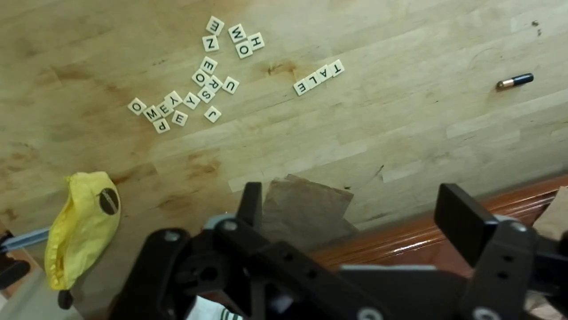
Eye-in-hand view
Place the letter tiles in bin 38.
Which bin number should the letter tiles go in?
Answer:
The letter tiles should go in bin 38.
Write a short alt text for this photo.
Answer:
Letter tiles, a yellow pouch and a small battery on a worn wooden surface, seen past a black gripper.
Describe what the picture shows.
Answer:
The picture looks down on a wooden tabletop with scattered letter tiles, a yellow object on the left, a small cylinder on the right, and black gripper parts along the bottom.
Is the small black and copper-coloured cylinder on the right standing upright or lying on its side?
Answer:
It is lying on its side.
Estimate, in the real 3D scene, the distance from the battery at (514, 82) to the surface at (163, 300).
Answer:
around 58.5 centimetres
